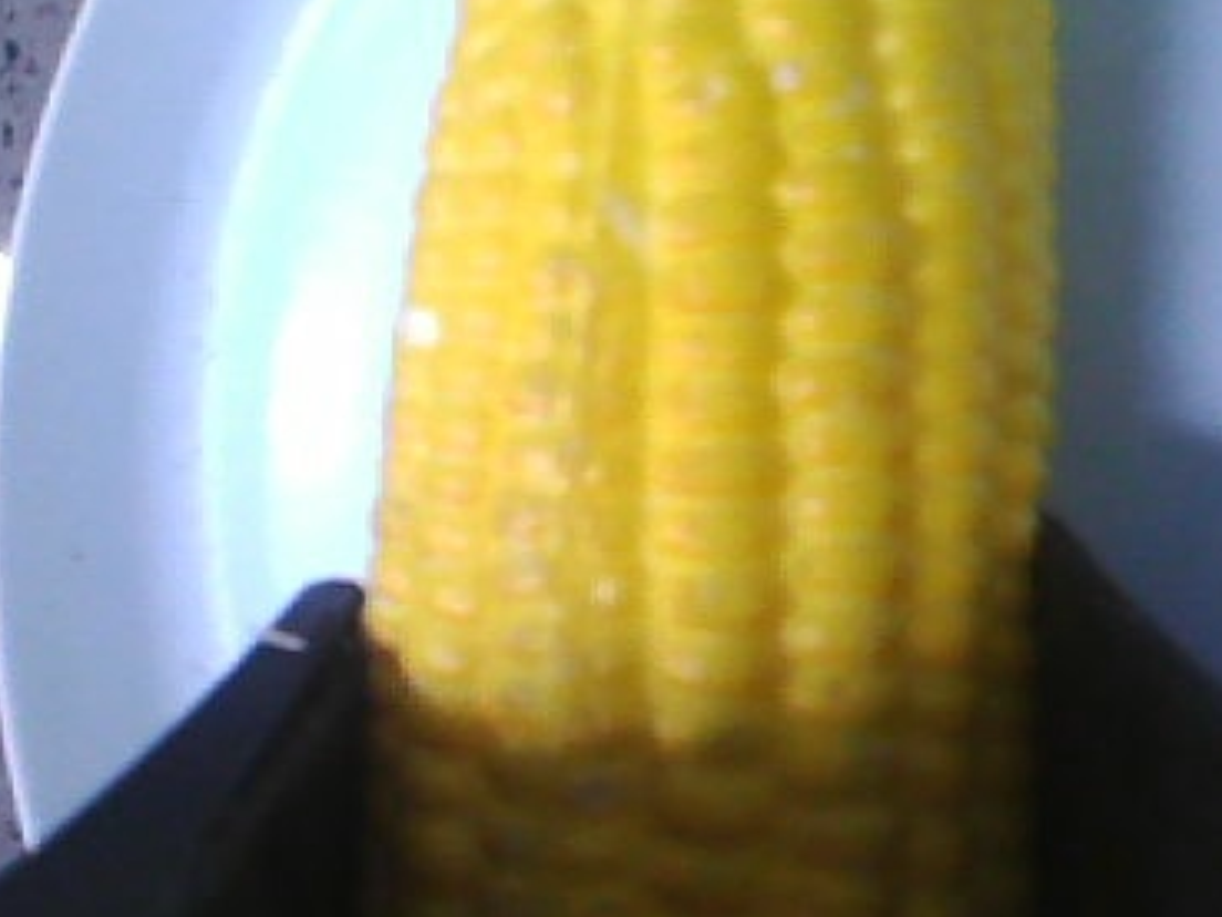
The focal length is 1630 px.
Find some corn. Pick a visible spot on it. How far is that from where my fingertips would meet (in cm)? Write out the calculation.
Where the fingertips would meet: pixel (712, 696), depth ≈ 11.7 cm
Corn: pixel (722, 360), depth ≈ 9.8 cm
Forward = object depth - fingertip depth = 9.8 - 11.7 = -1.9 cm
Right of the fingertips ≈ 0.0 cm
Down from the fingertips ≈ -2.5 cm
Straight-line distance = √(forward² + right² + down²) = √((-1.9)² + 0.0² + (-2.5)²) = 3.1 cm
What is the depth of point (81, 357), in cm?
18.2
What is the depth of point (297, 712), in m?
0.093
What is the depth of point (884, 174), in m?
0.103
